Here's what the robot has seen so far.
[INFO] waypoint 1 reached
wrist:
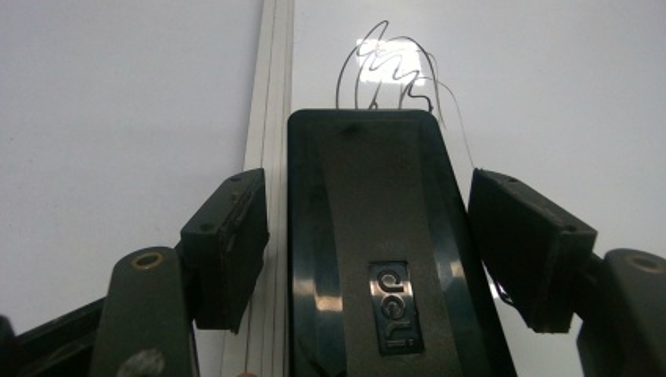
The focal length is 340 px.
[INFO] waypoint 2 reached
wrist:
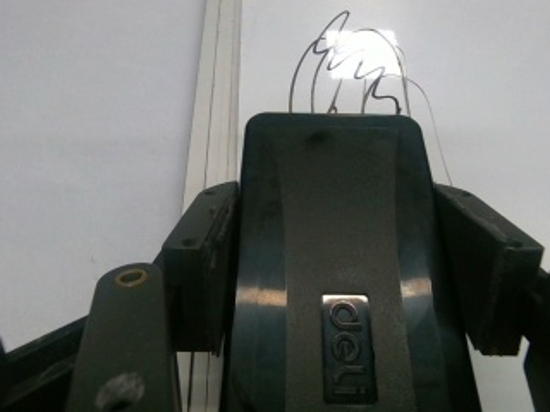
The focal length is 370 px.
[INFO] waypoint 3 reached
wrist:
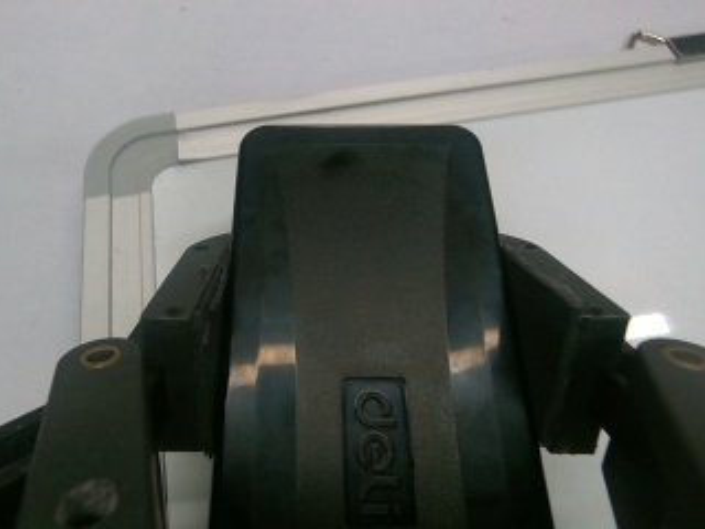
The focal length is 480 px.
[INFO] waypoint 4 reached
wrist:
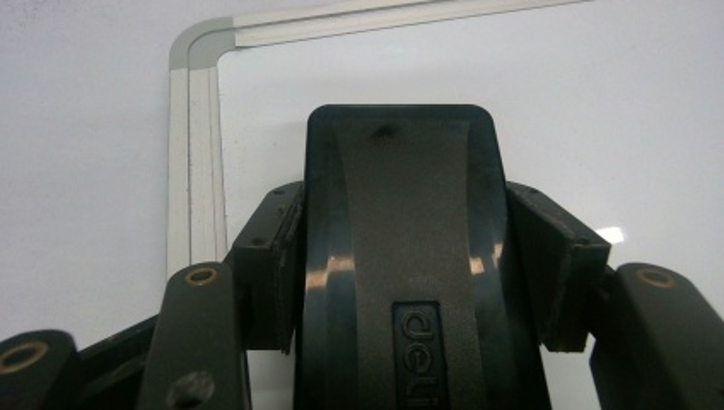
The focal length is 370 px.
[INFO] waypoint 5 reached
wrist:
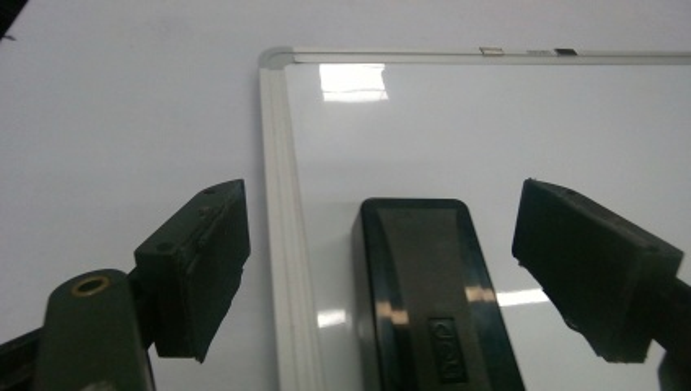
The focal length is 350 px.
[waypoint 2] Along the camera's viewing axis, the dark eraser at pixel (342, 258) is 0.079m out.
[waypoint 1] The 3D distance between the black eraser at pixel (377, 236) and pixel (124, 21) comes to 0.197m.
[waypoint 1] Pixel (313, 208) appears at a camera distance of 0.091m.
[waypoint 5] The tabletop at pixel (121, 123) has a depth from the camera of 0.207m.
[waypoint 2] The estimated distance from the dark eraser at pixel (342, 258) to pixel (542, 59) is 0.154m.
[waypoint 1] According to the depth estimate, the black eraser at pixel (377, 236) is 0.088m from the camera.
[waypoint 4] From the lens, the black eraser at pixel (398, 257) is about 0.078m away.
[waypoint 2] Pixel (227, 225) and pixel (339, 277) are 0.027m apart.
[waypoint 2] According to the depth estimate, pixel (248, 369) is 0.069m from the camera.
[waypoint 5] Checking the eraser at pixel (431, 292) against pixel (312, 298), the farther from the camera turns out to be pixel (312, 298).
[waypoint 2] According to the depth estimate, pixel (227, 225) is 0.084m from the camera.
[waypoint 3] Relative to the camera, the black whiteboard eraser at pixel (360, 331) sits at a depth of 0.079m.
